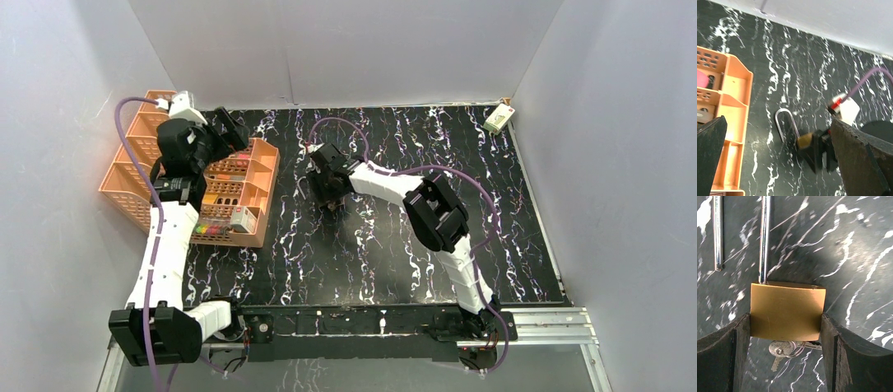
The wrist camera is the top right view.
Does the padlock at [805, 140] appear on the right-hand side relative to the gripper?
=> Yes.
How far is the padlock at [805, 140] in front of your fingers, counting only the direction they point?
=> 11.8 cm.
